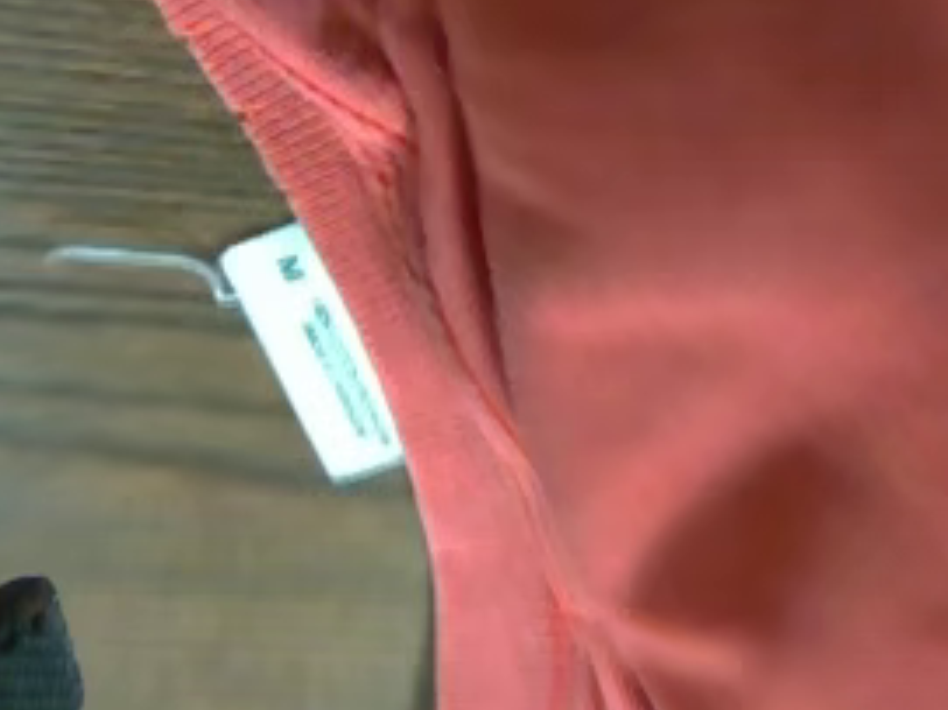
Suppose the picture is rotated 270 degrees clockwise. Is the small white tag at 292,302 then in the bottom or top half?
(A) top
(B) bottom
(B)
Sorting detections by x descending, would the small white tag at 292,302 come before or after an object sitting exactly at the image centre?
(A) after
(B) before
(A)
